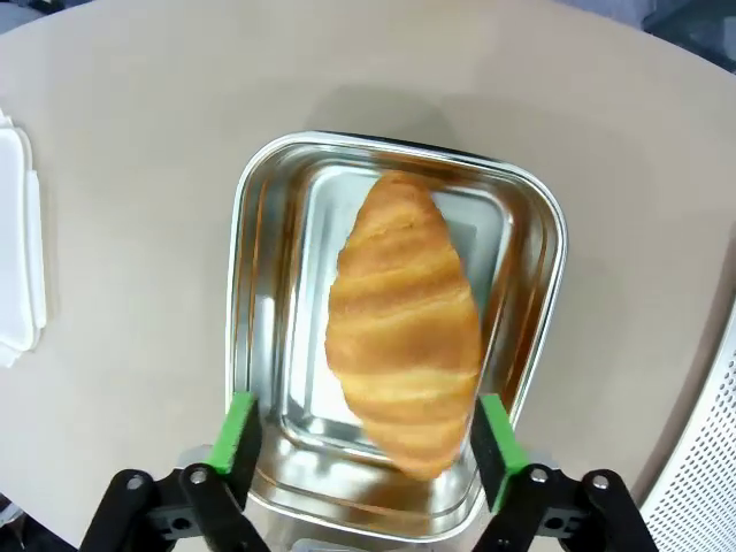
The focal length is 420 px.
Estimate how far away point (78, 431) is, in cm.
29.6
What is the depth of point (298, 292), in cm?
21.7
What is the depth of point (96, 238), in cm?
23.6
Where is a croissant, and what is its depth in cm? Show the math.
Location: (405, 340)
Opposite edges: (327, 321), (479, 330)
Span in pixels = √((479 - 327)² + (330 - 321)²) = 152 px
Physical span ≈ 6.7 cm
Distance from the camera = focal length × physical span / span in pixels = 420 × 6.7 / 152 = 18.5 cm
